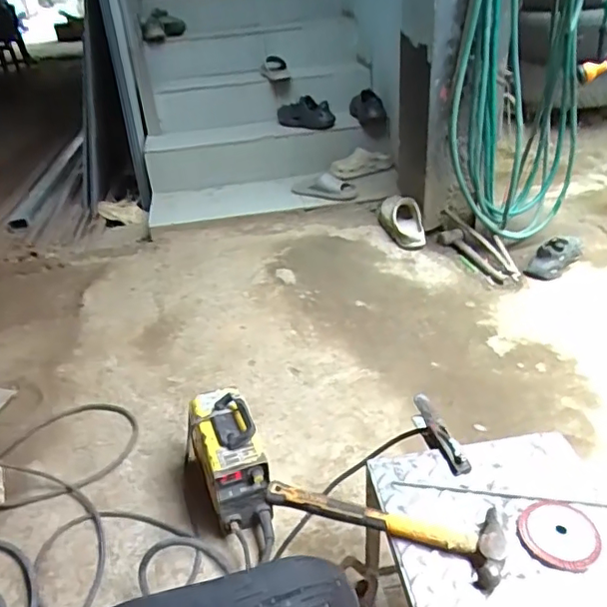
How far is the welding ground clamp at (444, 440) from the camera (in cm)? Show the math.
Opposite edges: (413, 397), (467, 473)
True span parallel to the image plane ≈ 14.6 cm
Span in pixels = √((467 − 413)² + (473 − 397)²) = 93 px
Focal length ≈ 560 px
Depth = focal length × true span / span in pixels = 560 × 14.6 / 93 = 87.9 cm
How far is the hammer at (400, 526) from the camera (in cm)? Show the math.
Opposite edges: (268, 484), (500, 578)
True span parallel to the image plane ≈ 32.4 cm
Span in pixels = √((500 − 268)² + (578 − 484)²) = 250 px
Depth = focal length × true span / span in pixels = 560 × 32.4 / 250 = 72.6 cm
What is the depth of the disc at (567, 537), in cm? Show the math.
Opposite edges: (518, 536), (600, 536)
True span parallel to the image plane ≈ 10.4 cm
Span in pixels = 600 − 518 = 82 px
Depth = focal length × true span / span in pixels = 560 × 10.4 / 82 = 71.0 cm
